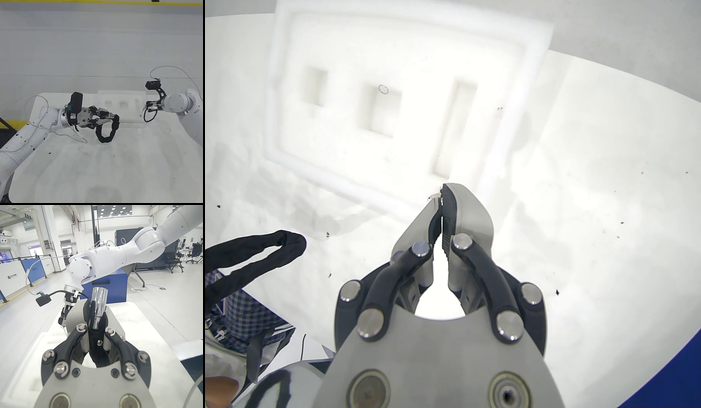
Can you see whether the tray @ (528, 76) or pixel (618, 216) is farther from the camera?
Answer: Pixel (618, 216)
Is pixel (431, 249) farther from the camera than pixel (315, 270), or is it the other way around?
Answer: Pixel (315, 270)
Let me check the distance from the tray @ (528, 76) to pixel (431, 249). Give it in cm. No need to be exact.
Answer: Roughly 17 cm
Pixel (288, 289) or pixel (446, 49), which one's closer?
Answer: Pixel (446, 49)
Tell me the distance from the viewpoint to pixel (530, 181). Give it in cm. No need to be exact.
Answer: Roughly 21 cm
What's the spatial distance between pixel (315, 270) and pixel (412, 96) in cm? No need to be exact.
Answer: Roughly 34 cm
